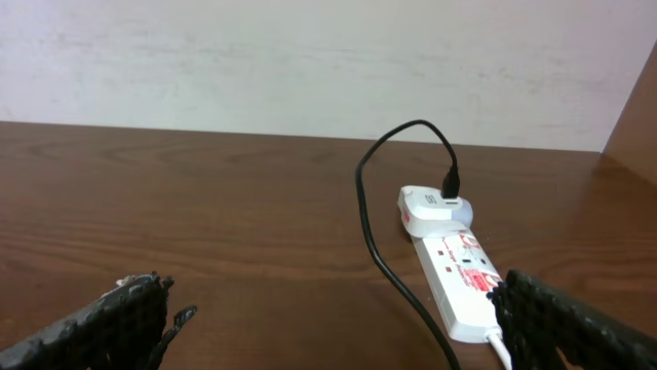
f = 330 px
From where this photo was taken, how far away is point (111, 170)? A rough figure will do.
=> ~48 centimeters
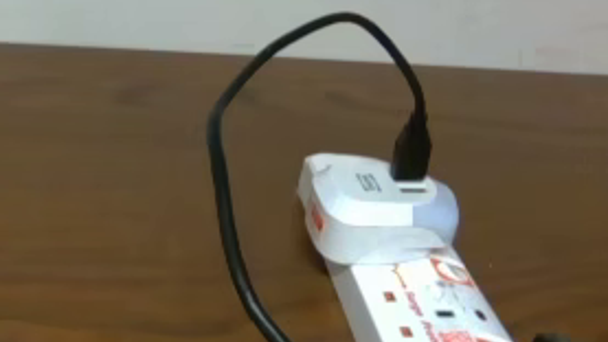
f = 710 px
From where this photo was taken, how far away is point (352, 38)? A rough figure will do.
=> ~66 centimeters
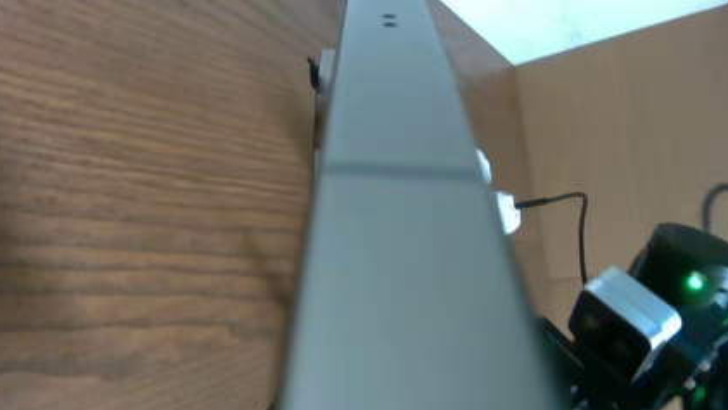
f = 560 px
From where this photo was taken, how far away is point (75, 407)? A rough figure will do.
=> ~22 centimeters
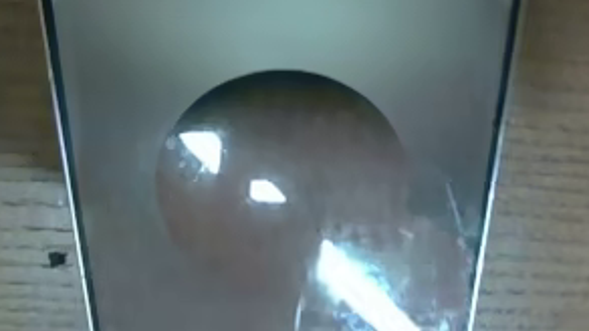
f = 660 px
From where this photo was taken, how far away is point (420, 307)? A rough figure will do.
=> ~13 centimeters
